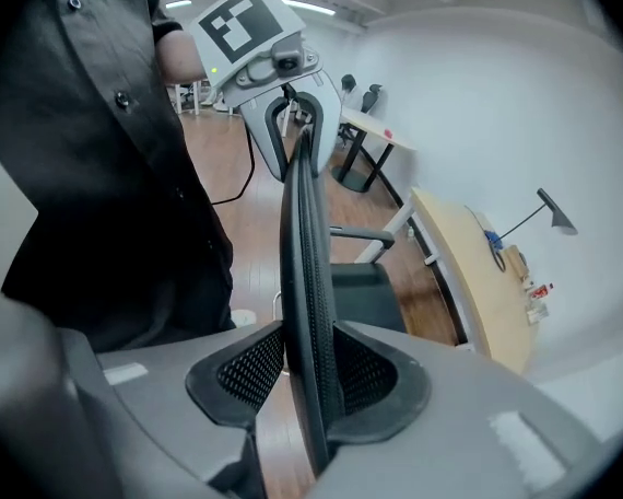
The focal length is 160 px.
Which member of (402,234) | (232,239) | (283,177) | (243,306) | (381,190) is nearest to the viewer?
(283,177)

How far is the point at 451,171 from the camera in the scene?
1333 mm

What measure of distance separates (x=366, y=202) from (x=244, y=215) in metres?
1.439

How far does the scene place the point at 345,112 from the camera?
141.4cm

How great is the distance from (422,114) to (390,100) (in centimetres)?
84.3

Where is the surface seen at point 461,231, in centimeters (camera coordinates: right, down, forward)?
(78.3, -8.3, 68.9)

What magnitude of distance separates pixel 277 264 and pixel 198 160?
1.676 metres

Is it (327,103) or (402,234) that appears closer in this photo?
(327,103)

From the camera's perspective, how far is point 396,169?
2.133 meters

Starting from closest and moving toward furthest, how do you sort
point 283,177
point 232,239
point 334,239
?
point 283,177
point 232,239
point 334,239

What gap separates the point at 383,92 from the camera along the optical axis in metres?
2.067

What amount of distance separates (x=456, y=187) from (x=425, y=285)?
3.464 ft

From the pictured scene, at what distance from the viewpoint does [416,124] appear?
5.358ft

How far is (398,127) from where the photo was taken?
194.7 centimetres

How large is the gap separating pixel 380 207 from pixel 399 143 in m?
0.838

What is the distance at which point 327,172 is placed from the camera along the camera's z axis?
2099 mm

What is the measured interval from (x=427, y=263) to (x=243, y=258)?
1.876 meters

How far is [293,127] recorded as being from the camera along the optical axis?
8.834 feet

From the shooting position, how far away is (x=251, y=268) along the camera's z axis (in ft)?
3.713

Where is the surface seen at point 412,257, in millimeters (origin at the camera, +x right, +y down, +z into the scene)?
(1112, 100, 1669)

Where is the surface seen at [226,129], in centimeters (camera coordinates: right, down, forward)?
(-139.1, -195.2, 214.5)

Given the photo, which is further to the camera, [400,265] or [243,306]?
[400,265]

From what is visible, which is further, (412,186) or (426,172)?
(412,186)
